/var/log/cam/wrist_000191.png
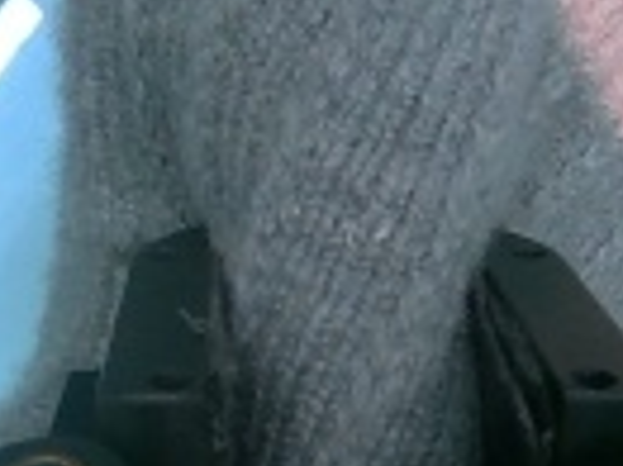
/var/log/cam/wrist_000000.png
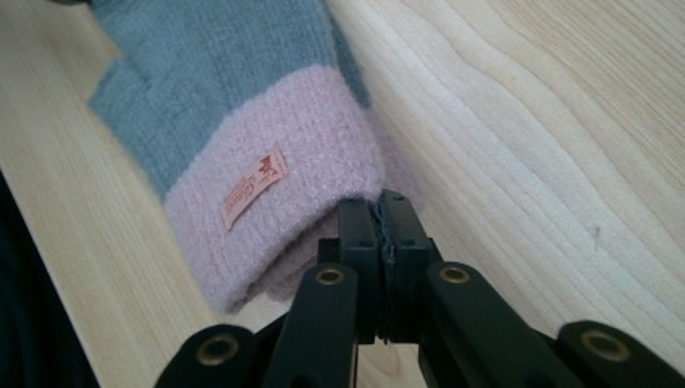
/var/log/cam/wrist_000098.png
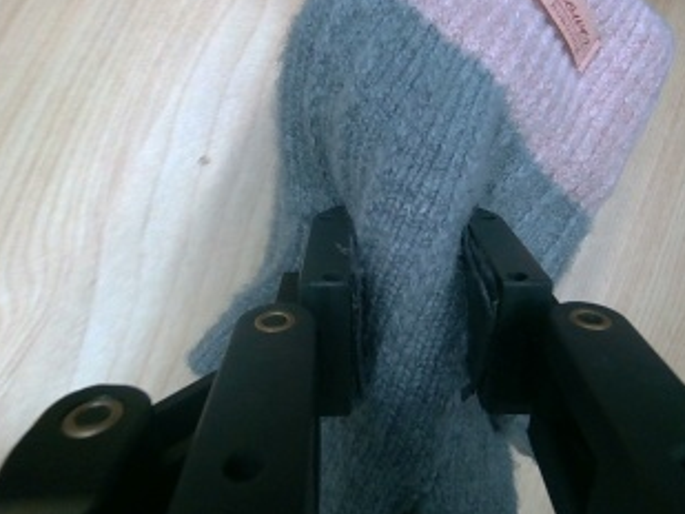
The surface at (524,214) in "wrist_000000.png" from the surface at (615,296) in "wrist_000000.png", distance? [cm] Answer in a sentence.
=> distance from the surface at (524,214) in "wrist_000000.png" to the surface at (615,296) in "wrist_000000.png" is roughly 4.7cm
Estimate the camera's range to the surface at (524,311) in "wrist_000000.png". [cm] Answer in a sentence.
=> The z-distance from the camera to the surface at (524,311) in "wrist_000000.png" is 14.5cm.
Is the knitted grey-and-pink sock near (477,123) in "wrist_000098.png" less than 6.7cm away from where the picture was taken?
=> no
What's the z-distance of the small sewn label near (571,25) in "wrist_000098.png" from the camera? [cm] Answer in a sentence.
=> Relative to the camera, the small sewn label near (571,25) in "wrist_000098.png" sits at a depth of 11.5cm.
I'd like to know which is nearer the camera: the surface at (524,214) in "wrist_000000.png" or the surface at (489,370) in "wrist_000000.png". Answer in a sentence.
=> Between the surface at (524,214) in "wrist_000000.png" and the surface at (489,370) in "wrist_000000.png", the one that comes first in depth is the surface at (489,370) in "wrist_000000.png".
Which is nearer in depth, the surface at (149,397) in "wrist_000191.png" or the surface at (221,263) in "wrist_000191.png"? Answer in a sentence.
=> The nearer to the camera, of the surface at (149,397) in "wrist_000191.png" and the surface at (221,263) in "wrist_000191.png", is the surface at (149,397) in "wrist_000191.png".
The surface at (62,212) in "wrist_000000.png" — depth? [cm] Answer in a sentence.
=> The range from the camera to the surface at (62,212) in "wrist_000000.png" is 17.8cm.
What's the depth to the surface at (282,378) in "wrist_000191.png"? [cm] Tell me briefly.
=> The surface at (282,378) in "wrist_000191.png" sits 9.1cm from the camera.
